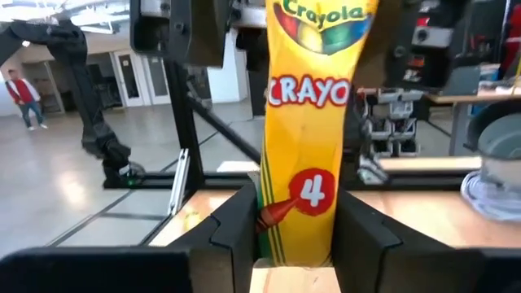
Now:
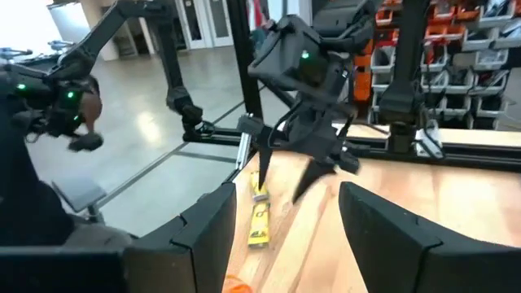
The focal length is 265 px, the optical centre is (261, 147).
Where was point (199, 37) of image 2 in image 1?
[137, 95]
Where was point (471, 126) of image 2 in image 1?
hidden
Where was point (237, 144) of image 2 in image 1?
[170, 187]
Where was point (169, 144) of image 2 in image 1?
[94, 205]
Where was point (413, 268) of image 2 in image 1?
on the gripper
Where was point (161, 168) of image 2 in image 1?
[82, 235]
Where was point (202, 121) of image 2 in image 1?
[129, 164]
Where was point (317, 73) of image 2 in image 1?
moved
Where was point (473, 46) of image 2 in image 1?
[386, 99]
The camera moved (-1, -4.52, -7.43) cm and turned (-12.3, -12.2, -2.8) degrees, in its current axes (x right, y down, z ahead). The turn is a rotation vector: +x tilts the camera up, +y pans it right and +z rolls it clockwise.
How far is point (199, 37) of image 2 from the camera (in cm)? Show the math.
Match in image 1: (137, 95)
Lens distortion: small
With the camera's turn undone = (137, 95) rotated by (12.3, 12.2, 2.8) degrees = (199, 34)
Disparity in y = 34 - 37 = -3 px, too small to triangulate
Estimated depth ~ 563.1 cm
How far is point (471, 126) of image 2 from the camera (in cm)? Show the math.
Match in image 1: hidden, so can't triangulate
Estimated depth ~ 196.2 cm
